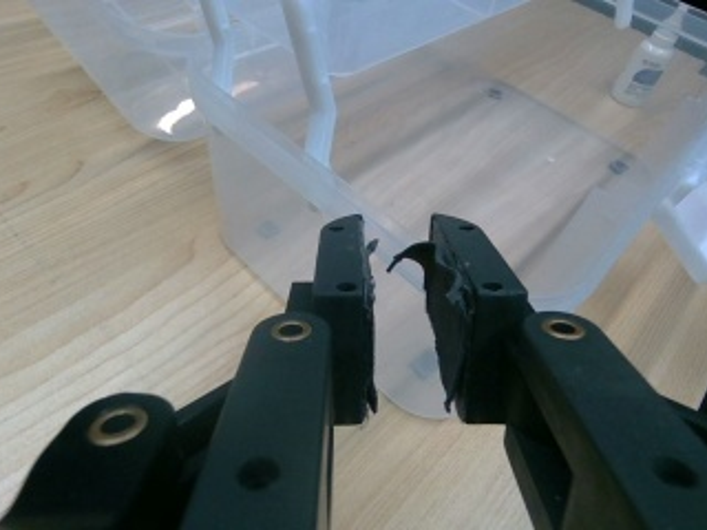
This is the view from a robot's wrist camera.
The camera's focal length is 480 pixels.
### Would the spot at (x=557, y=27) be more than 90 centimetres from the camera in this shot?
1) No 2) Yes
1) No

### How much farther than the spot at (x=197, y=224) is the spot at (x=619, y=144) from the camera?
1) 11.5 centimetres 2) 7.5 centimetres
1) 11.5 centimetres

### How far does the bottle seen at (x=644, y=67) lie from the point of view of this shot?
1) 37.8 centimetres 2) 72.2 centimetres 3) 138.0 centimetres 4) 263.8 centimetres
1) 37.8 centimetres

